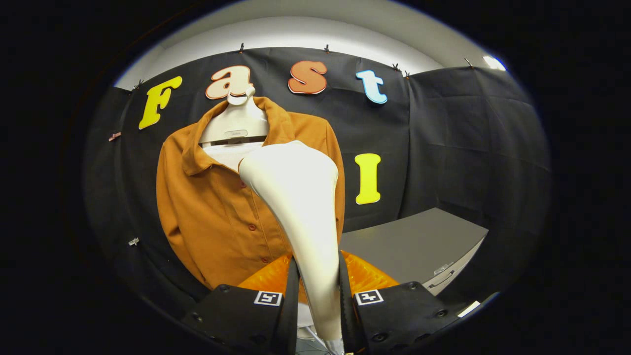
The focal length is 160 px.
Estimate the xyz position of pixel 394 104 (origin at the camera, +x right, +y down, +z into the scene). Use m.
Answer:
(0.494, -0.601, 0.849)

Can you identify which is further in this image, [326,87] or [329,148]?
[326,87]

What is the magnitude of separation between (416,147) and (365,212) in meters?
0.636

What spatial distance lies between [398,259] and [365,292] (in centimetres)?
36.1

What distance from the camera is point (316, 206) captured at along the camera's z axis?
0.116m

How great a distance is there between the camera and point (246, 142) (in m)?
0.287

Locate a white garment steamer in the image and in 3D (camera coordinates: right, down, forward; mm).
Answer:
(300,207), at (-13, 19, 113)

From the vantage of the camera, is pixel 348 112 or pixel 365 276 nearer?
pixel 365 276

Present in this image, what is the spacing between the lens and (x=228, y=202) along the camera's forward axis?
0.883 feet

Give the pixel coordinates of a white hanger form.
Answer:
(236, 125)

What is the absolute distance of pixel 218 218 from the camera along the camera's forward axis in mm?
267

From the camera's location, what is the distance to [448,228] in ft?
1.379

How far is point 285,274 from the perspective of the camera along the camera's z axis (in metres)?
0.095

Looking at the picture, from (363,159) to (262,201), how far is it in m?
0.696

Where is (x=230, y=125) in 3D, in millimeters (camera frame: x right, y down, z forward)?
(-171, -130, 261)

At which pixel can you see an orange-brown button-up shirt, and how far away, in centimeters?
[216, 217], 26.5 centimeters

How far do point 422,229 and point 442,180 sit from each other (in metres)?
0.622

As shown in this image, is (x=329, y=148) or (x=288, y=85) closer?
(x=329, y=148)

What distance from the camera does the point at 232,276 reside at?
0.904 ft

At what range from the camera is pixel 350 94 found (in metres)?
0.740
